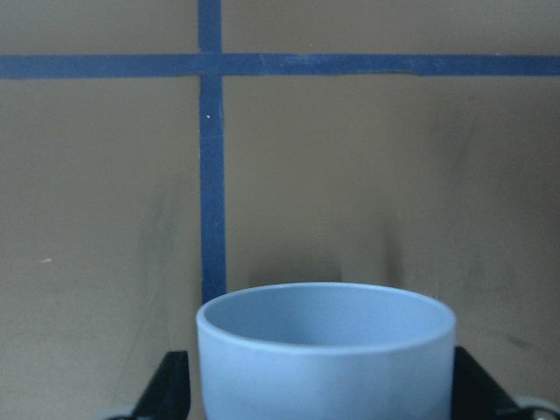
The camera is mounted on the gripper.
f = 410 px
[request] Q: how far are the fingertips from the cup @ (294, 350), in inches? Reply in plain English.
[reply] The gap from the gripper tips to the cup @ (294, 350) is around 2.6 inches.
